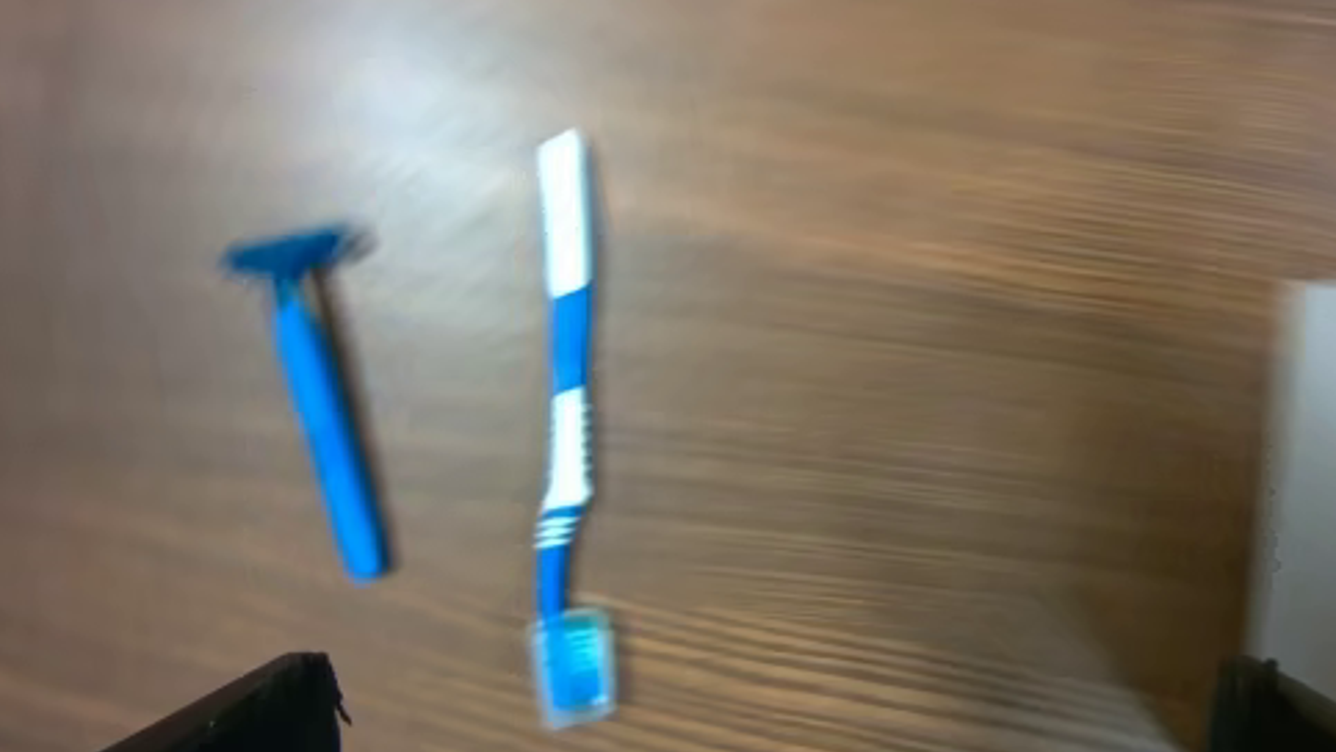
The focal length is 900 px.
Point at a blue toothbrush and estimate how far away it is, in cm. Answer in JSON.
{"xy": [568, 637], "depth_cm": 29.1}
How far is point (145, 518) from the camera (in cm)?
29.6
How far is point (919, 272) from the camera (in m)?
0.29
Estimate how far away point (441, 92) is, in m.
0.28
